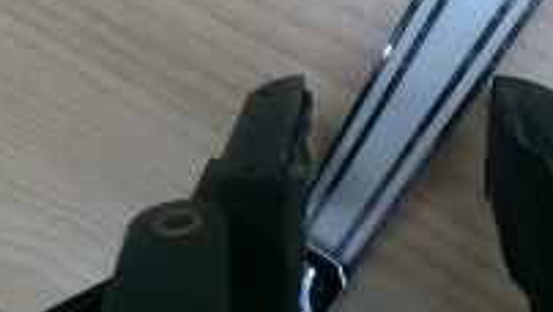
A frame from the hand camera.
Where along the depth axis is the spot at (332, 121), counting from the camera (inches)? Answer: Depth: 4.5 inches.
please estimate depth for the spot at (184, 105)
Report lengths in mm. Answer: Depth: 123 millimetres.
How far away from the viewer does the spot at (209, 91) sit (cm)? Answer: 12.1 centimetres, roughly.
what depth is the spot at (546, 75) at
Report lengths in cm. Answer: About 10.3 centimetres.
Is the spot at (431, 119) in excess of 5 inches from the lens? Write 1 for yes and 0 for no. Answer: 0
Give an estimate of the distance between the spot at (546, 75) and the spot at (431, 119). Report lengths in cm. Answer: About 2.8 centimetres, straight-line.
